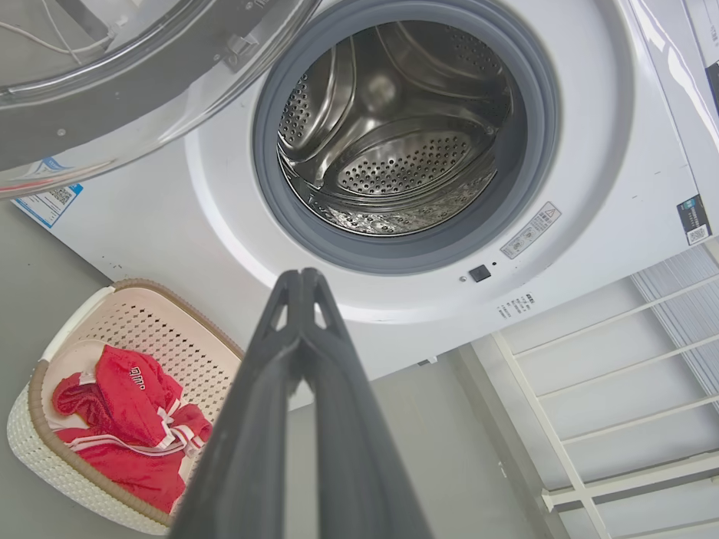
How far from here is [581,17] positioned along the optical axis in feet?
1.202

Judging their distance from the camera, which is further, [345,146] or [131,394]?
[345,146]

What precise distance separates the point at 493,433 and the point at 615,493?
0.567 meters

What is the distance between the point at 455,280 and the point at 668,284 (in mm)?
1510

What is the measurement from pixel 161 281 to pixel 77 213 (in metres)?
0.150

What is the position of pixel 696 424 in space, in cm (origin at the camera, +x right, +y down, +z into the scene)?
(129.0, 59.6, 158.2)

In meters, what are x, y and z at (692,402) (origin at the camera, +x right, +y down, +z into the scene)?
(1.284, 0.514, 1.596)

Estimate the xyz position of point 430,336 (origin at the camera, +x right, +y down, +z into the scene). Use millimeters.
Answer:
(105, 102, 595)

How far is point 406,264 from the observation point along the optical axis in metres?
0.544

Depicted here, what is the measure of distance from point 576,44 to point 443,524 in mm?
1164

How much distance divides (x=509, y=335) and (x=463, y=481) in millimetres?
902

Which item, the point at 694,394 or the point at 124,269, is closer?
the point at 124,269

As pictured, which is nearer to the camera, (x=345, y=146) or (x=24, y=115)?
(x=24, y=115)

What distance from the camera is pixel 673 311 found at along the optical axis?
5.296 feet

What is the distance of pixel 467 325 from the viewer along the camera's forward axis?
0.579 m

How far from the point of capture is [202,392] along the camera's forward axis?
581 mm

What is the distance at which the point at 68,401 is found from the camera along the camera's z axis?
1.386 ft

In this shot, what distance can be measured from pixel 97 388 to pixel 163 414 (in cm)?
8.9

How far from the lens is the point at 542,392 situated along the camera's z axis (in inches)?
77.15

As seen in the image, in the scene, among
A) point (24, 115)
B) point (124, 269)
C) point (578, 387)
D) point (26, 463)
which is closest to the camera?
point (24, 115)

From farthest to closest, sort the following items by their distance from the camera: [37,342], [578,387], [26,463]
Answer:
1. [578,387]
2. [37,342]
3. [26,463]

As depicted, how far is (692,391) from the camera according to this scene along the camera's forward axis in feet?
5.259

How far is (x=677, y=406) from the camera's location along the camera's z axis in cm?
162.2
